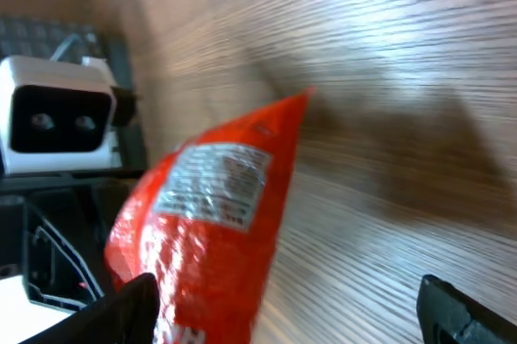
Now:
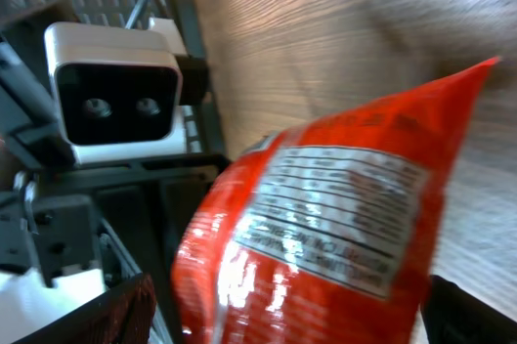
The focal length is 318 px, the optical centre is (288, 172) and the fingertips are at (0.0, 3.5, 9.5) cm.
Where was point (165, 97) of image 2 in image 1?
[100, 116]
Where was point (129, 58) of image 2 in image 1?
[74, 85]
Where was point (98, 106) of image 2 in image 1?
[42, 120]
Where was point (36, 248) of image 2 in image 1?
out of view
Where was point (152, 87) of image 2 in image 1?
[91, 108]
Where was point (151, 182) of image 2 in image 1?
[83, 186]
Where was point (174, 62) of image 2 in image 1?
[110, 90]
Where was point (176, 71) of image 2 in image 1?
[111, 97]
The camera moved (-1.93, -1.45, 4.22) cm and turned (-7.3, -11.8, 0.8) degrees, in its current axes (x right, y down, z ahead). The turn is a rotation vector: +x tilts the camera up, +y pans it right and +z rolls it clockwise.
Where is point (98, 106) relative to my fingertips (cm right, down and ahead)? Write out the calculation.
Match in image 1: (42, 120)
Lens distortion: too large to triangulate
Depth by eye ≈ 12.0 cm
Right of the camera = (x - centre x) · depth / focal length = (98 - 288) · 12.0 / 318 = -7.2 cm
Down from the camera = (y - centre y) · depth / focal length = (106 - 172) · 12.0 / 318 = -2.5 cm
Offset = (right, down, depth) - fingertips = (-7.2, -2.5, 12.0) - (0.0, 3.5, 9.5) = (-7.2, -6.0, 2.5) cm
If I closed now, would that point be between the fingertips? no
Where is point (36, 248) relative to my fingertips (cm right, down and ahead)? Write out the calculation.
Match in image 1: out of view, so can't triangulate
Depth by eye ≈ 14.3 cm
Right of the camera ≈ -11.5 cm
Down from the camera ≈ 3.5 cm
Offset = (right, down, depth) - fingertips = (-11.5, 3.5, 14.3) - (0.0, 3.5, 9.5) = (-11.5, 0.0, 4.8) cm
If I closed now, would that point be between the fingertips? no
